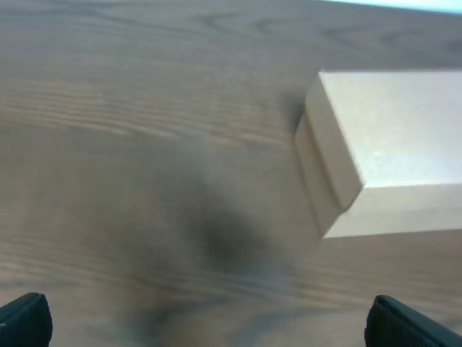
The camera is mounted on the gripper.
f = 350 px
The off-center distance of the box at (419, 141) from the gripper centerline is 7 in right.
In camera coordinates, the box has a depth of 11 in.
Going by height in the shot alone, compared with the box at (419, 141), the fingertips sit lower.
